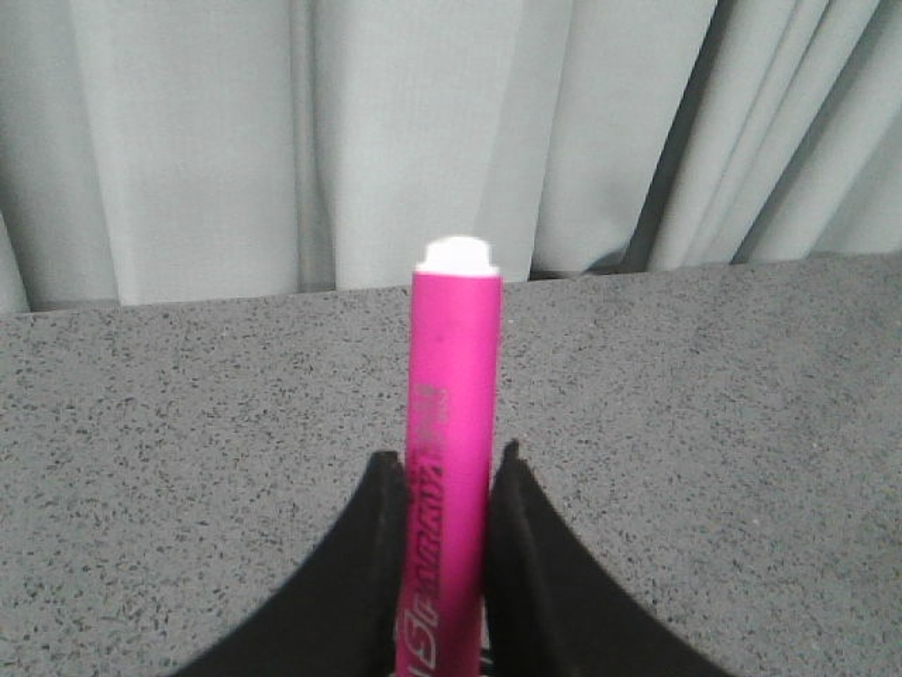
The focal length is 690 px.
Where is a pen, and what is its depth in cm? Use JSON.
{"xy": [451, 425], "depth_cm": 9.8}
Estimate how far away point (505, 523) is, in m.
0.093
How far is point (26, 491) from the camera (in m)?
0.270
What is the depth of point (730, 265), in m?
0.508
